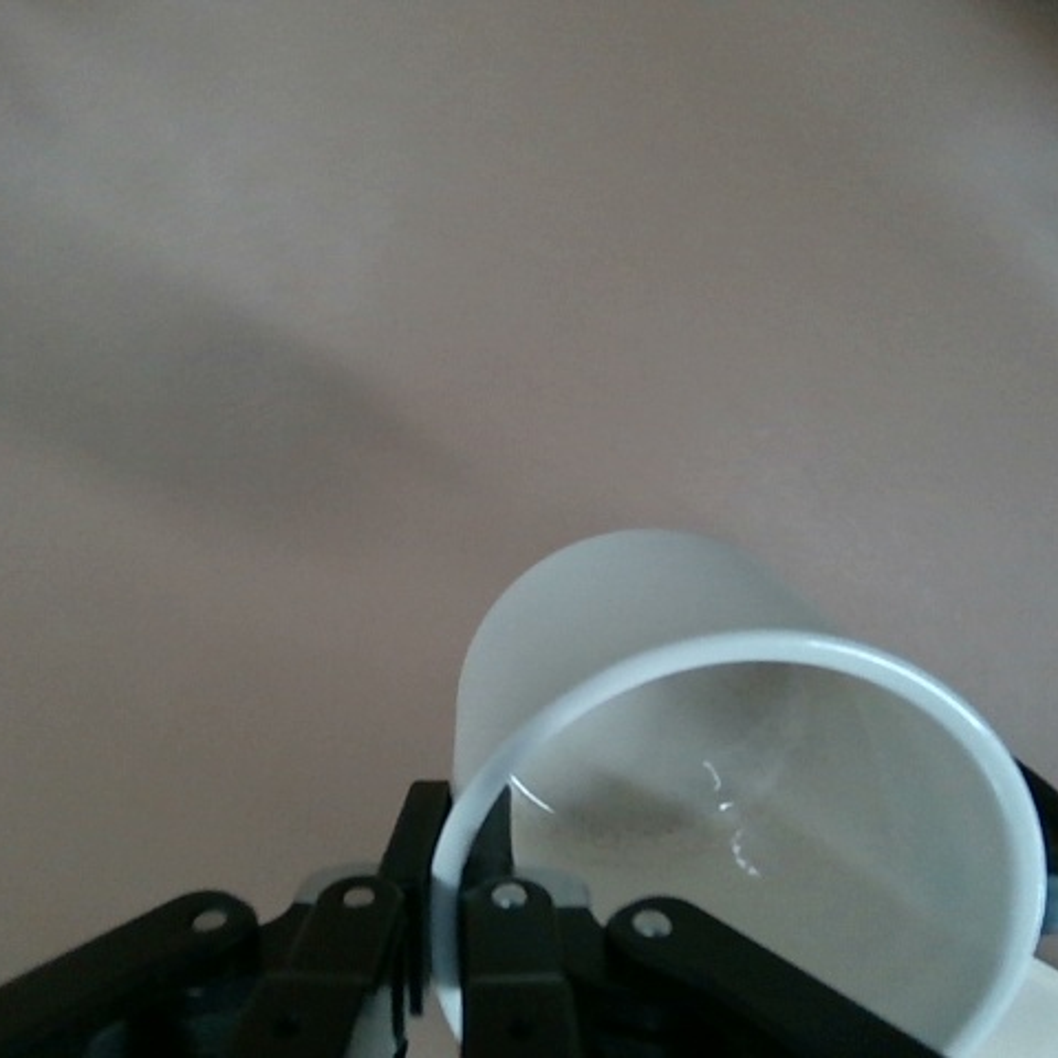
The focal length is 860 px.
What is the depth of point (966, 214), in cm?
41.1
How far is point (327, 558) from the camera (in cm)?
42.1
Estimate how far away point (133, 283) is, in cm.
39.1
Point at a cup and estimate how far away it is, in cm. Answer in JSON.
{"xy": [691, 743], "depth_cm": 21.3}
